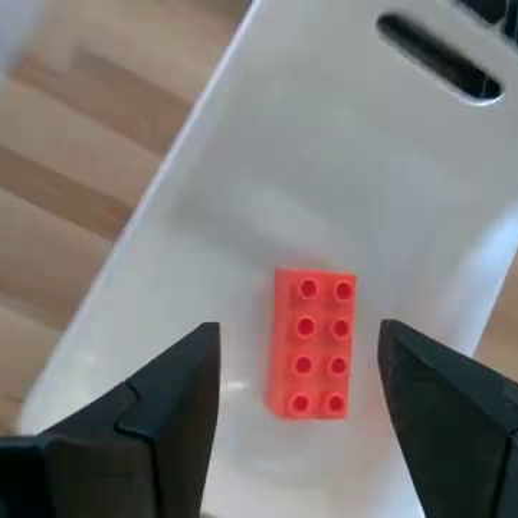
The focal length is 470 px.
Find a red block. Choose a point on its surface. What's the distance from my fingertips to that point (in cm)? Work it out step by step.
Where the fingertips would meet: pixel (303, 340), depth: about 10.9 cm
Red block: pixel (312, 346), depth: about 19.9 cm
Forward = object depth - fingertip depth = 19.9 - 10.9 = 9.0 cm
Right of the fingertips: about 1.3 cm
Down from the fingertips: about 1.8 cm
Straight-line distance = sqrt(forward^2 + right^2 + down^2) = sqrt(9.0^2 + 1.3^2 + 1.8^2) = 9.3 cm
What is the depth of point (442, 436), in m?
0.076
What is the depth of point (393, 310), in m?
0.240
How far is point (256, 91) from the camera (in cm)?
22.0
